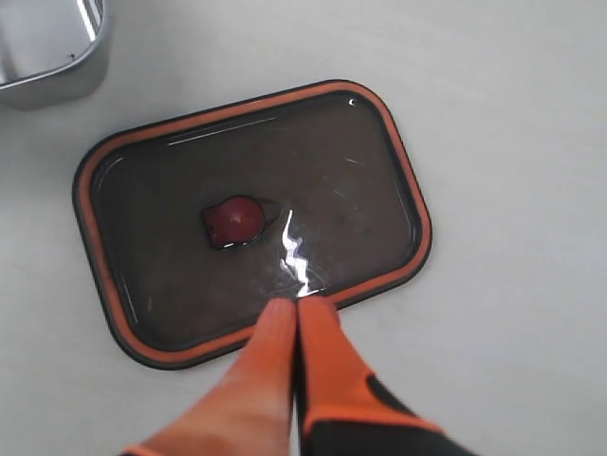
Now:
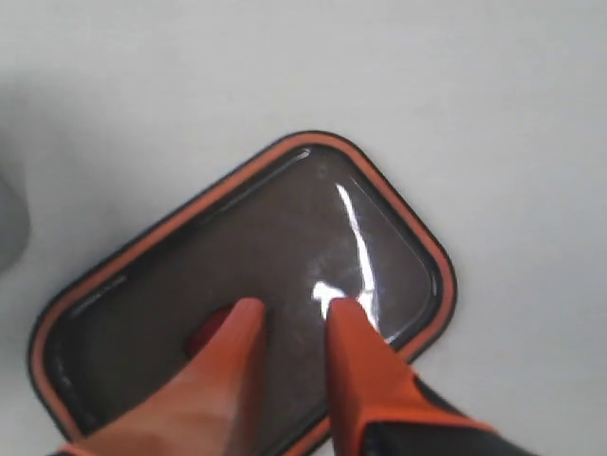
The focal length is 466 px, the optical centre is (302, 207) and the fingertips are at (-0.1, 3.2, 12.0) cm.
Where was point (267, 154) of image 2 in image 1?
[313, 88]
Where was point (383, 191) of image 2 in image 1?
[398, 151]
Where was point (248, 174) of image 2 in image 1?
[289, 99]
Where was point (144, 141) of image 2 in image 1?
[218, 42]
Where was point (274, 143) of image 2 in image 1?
[323, 82]
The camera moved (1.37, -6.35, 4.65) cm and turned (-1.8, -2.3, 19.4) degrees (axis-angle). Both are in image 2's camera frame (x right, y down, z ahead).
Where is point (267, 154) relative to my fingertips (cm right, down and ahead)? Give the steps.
Match in image 1: (313, 88)
Lens distortion: small
With the camera's turn undone = (313, 88) rotated by (1.8, 2.3, -19.4) degrees = (289, 73)
Shift in y = 73 − 154 = -81 px
Pixels from centre = 73 − 207 = -134 px
Depth = (focal length × move down − pixels from centre × move ahead) ÷ shift = (466 × (-6.35) − (-134) × 4.65) ÷ (-81) = (-2959.1 − (-623.1)) ÷ (-81) = -2336 ÷ (-81) = 28.8 cm
Right of the camera = (x − centre x) × depth ÷ focal length = (267 − 302) × 28.8 ÷ 466 = -2.2 cm
Down from the camera = (y − centre y) × depth ÷ focal length = (154 − 207) × 28.8 ÷ 466 = -3.3 cm
Offset = (right, down, depth) − fingertips = (-2.2, -3.3, 28.8) − (-0.1, 3.2, 12.0) = (-2.1, -6.5, 16.8) cm
Between the fingers? no
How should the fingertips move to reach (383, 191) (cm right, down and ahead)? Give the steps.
Match in image 1: (398, 151)
Lens distortion: small
With the camera's turn undone = (398, 151) rotated by (1.8, 2.3, -19.4) degrees = (391, 104)
Shift in y = 104 − 191 = -87 px
Pixels from centre = 104 − 207 = -103 px
Depth = (focal length × move down − pixels from centre × move ahead) ÷ shift = (466 × (-6.35) − (-103) × 4.65) ÷ (-87) = (-2959.1 − (-478.95)) ÷ (-87) = -2480.15 ÷ (-87) = 28.5 cm
Right of the camera = (x − centre x) × depth ÷ focal length = (383 − 302) × 28.5 ÷ 466 = 5.0 cm
Down from the camera = (y − centre y) × depth ÷ focal length = (191 − 207) × 28.5 ÷ 466 = -1.0 cm
Offset = (right, down, depth) − fingertips = (5.0, -1.0, 28.5) − (-0.1, 3.2, 12.0) = (5.1, -4.2, 16.5) cm
Between the fingers? no
